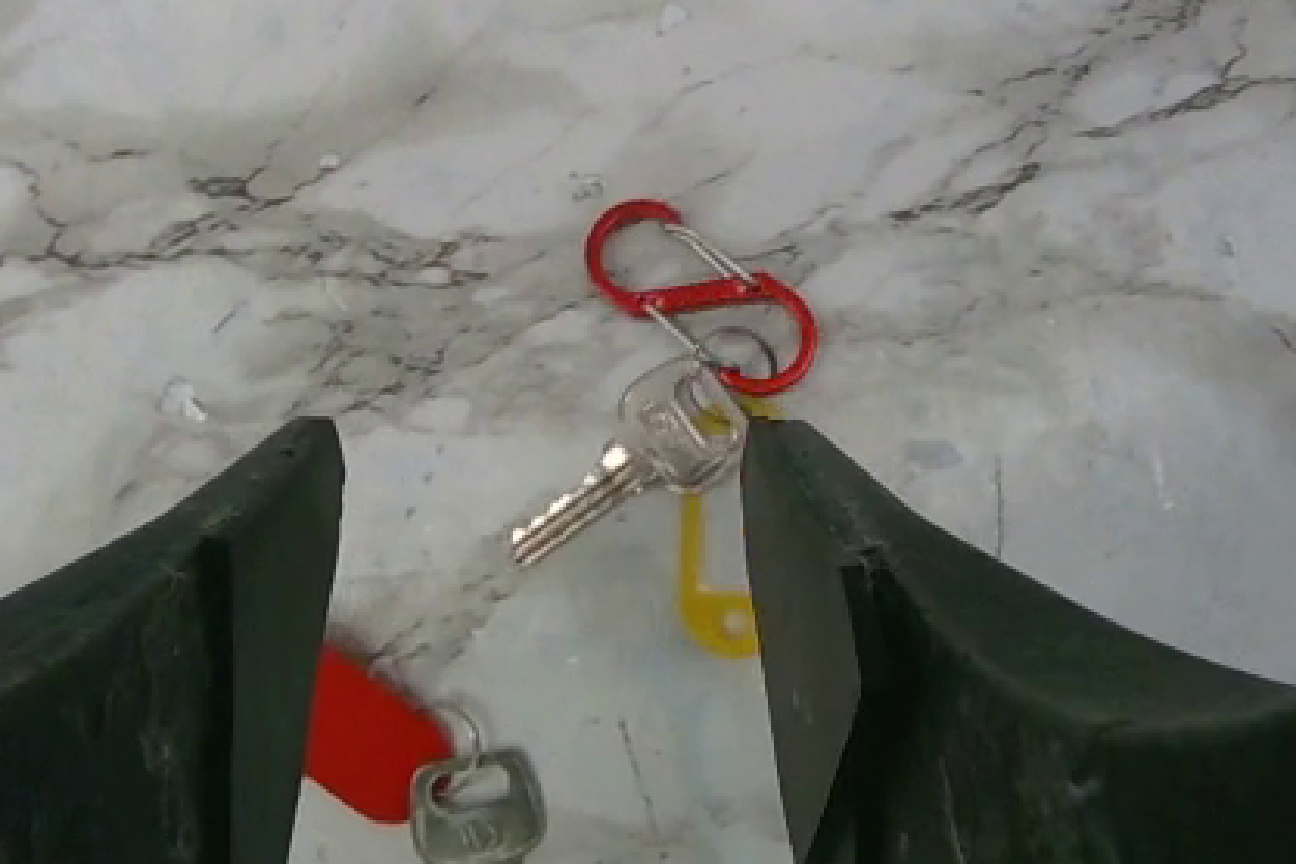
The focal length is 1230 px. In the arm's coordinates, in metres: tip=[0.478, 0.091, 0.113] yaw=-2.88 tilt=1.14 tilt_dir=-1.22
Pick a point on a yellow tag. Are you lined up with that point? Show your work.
Yellow tag: at (713, 582)
Going straight down, the gripper lands at: (645, 502)
Offset right in the picture ≈ 0.013 m
Offset up in the picture ≈ -0.016 m
Picture right, in the arm's axes = (cos(yaw), sin(yaw)) = (cos(-2.88), sin(-2.88)) = (-0.966, -0.259)
Picture up, in the arm's axes = (-sin(yaw), cos(yaw)) = (0.259, -0.966)
Move = offset right * picture right + offset up * picture up = 0.013 * (-0.966, -0.259) + (-0.016) * (0.259, -0.966) = (-0.017, 0.012) m
Target = tip + move = (0.478, 0.091) + (-0.017, 0.012) = (0.461, 0.103) m
Distance to move = sqrt((-0.017)^2 + 0.012^2) = 0.021 m
Lined up (within 0.02 m)? 0.021 >= 0.02, so no
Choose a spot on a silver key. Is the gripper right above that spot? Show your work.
Silver key: at (638, 449)
Going straight down, the gripper lands at: (645, 502)
Offset right in the picture ≈ 0.000 m
Offset up in the picture ≈ 0.010 m
Picture right, in the arm's axes = (cos(yaw), sin(yaw)) = (cos(-2.88), sin(-2.88)) = (-0.966, -0.259)
Picture up, in the arm's axes = (-sin(yaw), cos(yaw)) = (0.259, -0.966)
Move = offset right * picture right + offset up * picture up = 0.000 * (-0.966, -0.259) + 0.010 * (0.259, -0.966) = (0.003, -0.010) m
Target = tip + move = (0.478, 0.091) + (0.003, -0.010) = (0.481, 0.081) m
Distance to move = sqrt(0.003^2 + (-0.010)^2) = 0.010 m
Lined up (within 0.02 m)? 0.010 < 0.02, so yes
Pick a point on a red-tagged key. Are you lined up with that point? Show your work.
Red-tagged key: at (483, 850)
Going straight down, the gripper lands at: (645, 502)
Offset right in the picture ≈ -0.032 m
Offset up in the picture ≈ -0.065 m
Picture right, in the arm's axes = (cos(yaw), sin(yaw)) = (cos(-2.88), sin(-2.88)) = (-0.966, -0.259)
Picture up, in the arm's axes = (-sin(yaw), cos(yaw)) = (0.259, -0.966)
Move = offset right * picture right + offset up * picture up = -0.032 * (-0.966, -0.259) + (-0.065) * (0.259, -0.966) = (0.014, 0.071) m
Target = tip + move = (0.478, 0.091) + (0.014, 0.071) = (0.492, 0.162) m
Distance to move = sqrt(0.014^2 + 0.071^2) = 0.072 m
Lined up (within 0.02 m)? 0.072 >= 0.02, so no
